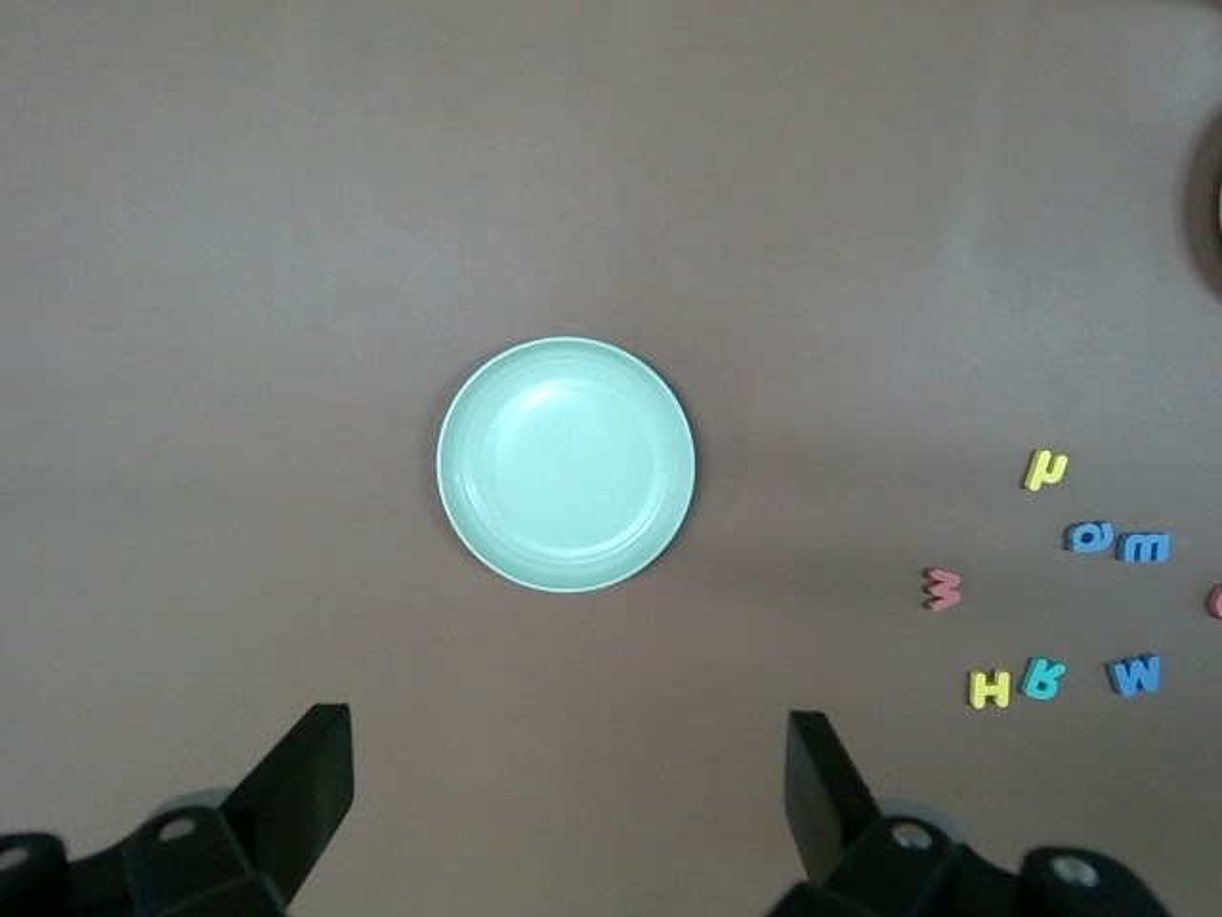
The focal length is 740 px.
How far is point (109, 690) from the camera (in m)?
0.616
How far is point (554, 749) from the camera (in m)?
0.630
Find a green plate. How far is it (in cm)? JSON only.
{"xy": [568, 465], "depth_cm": 59.1}
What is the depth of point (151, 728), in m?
0.622
